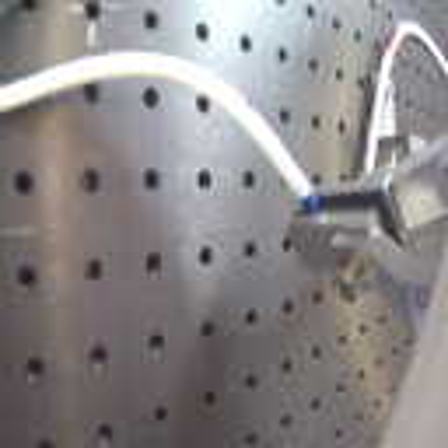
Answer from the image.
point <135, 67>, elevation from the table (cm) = 2.4
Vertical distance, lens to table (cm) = 13.2
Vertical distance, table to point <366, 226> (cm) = 7.3
